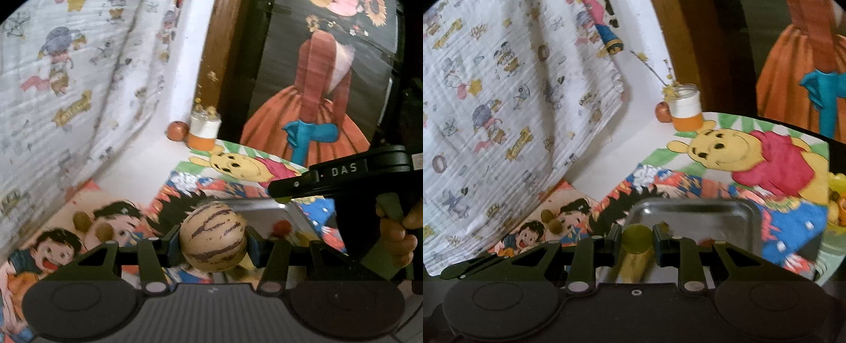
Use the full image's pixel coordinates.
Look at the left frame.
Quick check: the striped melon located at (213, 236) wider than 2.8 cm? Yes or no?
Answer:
yes
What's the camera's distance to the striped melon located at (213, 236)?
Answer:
0.122 m
